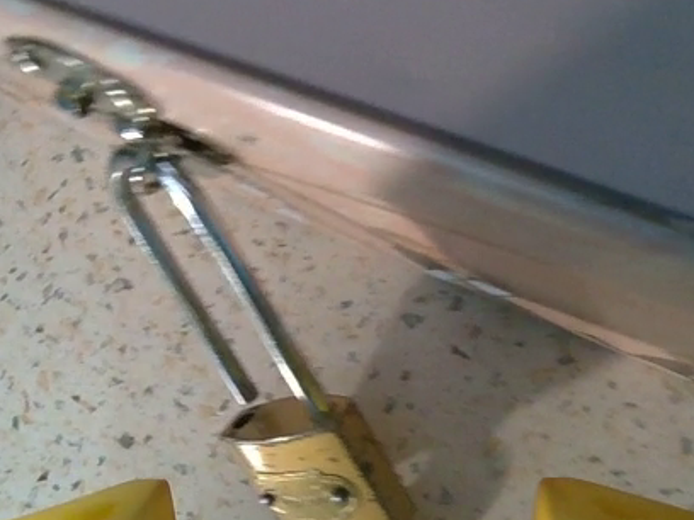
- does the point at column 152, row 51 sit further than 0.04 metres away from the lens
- yes
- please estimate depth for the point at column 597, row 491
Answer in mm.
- roughly 85 millimetres
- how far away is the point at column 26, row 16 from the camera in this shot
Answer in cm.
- roughly 7.6 centimetres
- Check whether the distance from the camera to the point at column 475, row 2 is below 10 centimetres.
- yes
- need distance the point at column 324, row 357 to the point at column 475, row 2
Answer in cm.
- roughly 9.5 centimetres
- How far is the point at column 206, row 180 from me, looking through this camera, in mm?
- roughly 161 millimetres
